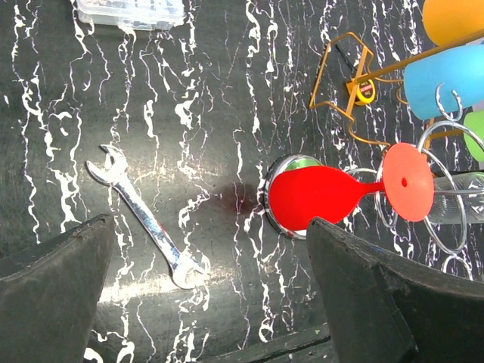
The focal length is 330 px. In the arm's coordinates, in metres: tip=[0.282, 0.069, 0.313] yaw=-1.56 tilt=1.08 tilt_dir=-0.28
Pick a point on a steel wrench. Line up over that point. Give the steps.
Steel wrench: at (112, 177)
Where the gripper would land: (98, 225)
Offset right in the image ≈ 0.013 m
Offset up in the image ≈ 0.061 m
Image right, in the arm's axes = (cos(yaw), sin(yaw)) = (cos(-1.56), sin(-1.56)) = (0.011, -1.000)
Image up, in the arm's axes = (-sin(yaw), cos(yaw)) = (1.000, 0.011)
Move = offset right × image right + offset up × image up = 0.013 × (0.011, -1.000) + 0.061 × (1.000, 0.011) = (0.061, -0.012) m
New position = tip + move = (0.282, 0.069) + (0.061, -0.012) = (0.343, 0.057) m
Length of the move = √(0.061² + (-0.012)²) = 0.062 m
Lined up to begin with (within 0.02 m)? 0.062 ≥ 0.02, so no
